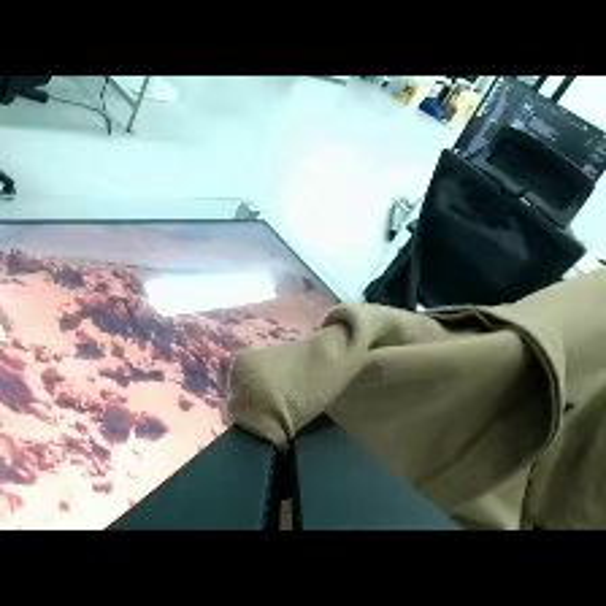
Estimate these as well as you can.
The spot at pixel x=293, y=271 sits 4.5 ft from the camera.
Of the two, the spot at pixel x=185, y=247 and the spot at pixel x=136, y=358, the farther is the spot at pixel x=185, y=247.
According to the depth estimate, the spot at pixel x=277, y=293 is 4.2 ft from the camera.
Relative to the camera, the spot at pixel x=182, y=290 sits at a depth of 3.7 ft.
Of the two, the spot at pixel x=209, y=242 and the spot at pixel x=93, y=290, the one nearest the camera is the spot at pixel x=93, y=290.
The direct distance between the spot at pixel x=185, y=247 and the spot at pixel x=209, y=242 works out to 0.2 ft.
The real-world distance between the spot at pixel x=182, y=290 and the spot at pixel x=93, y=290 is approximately 0.5 ft.
